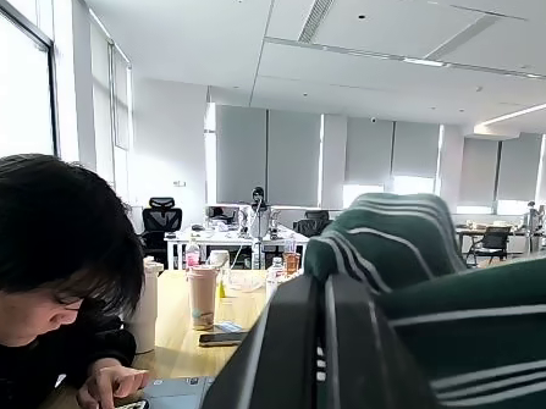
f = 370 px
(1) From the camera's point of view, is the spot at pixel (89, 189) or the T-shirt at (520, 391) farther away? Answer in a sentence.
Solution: The spot at pixel (89, 189) is further.
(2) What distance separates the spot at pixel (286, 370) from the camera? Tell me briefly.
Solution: 6.0 cm or so.
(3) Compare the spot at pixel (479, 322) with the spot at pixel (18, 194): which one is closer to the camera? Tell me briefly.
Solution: Closer: the spot at pixel (479, 322)
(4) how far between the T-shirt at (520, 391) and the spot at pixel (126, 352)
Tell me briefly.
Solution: About 80.6 cm.
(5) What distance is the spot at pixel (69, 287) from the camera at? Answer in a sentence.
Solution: Its depth is about 44.7 cm.
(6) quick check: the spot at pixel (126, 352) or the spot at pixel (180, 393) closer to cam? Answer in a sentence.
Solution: The spot at pixel (180, 393) is nearer.
